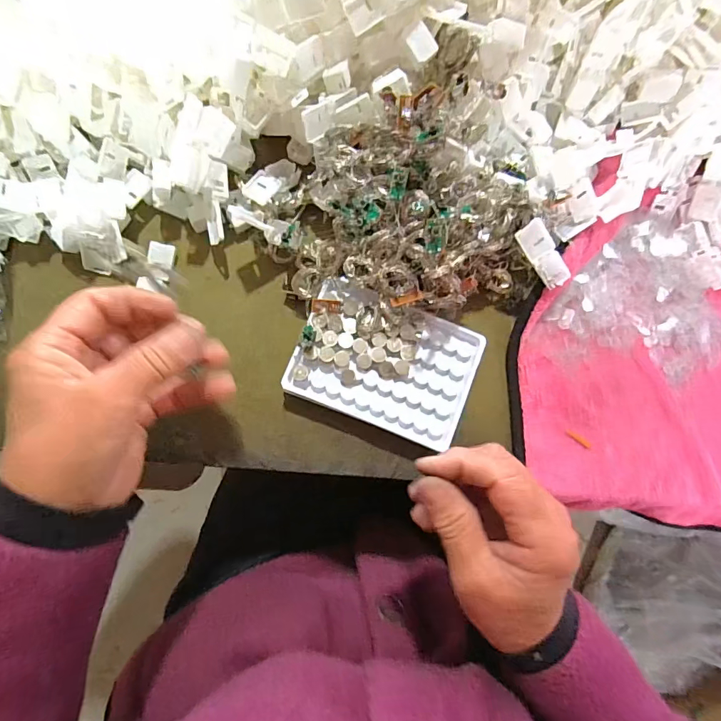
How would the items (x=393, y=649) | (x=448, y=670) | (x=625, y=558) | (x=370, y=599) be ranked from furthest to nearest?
(x=625, y=558)
(x=370, y=599)
(x=393, y=649)
(x=448, y=670)

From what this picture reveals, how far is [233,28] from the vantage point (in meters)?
0.296

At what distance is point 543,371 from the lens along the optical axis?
1.135 ft

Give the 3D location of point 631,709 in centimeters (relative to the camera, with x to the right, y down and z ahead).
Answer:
(15.7, 20.3, 23.3)

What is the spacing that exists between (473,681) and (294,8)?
1.458ft

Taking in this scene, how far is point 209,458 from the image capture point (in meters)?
0.307

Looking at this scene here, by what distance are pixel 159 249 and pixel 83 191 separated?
0.059 meters

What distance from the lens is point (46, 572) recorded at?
0.197 meters

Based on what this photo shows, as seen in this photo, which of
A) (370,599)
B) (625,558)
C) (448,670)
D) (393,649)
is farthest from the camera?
(625,558)

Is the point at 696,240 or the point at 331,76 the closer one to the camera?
the point at 331,76

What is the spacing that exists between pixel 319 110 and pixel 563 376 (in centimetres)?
26.9

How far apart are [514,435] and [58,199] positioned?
0.374 meters

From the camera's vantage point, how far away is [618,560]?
0.981m

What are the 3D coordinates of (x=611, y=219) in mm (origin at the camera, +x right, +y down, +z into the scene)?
(190, -104, 344)

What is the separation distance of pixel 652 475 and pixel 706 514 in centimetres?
5.5

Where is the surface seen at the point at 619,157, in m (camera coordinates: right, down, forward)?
(0.203, -0.157, 0.361)

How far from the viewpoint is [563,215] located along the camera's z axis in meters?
0.360

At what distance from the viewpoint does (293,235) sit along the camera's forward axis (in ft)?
1.057

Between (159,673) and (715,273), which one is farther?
(715,273)

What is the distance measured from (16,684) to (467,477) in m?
0.252

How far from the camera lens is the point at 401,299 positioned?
31.0 centimetres

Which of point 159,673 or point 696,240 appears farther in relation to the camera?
point 696,240

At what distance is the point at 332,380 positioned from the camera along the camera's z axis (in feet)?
1.041
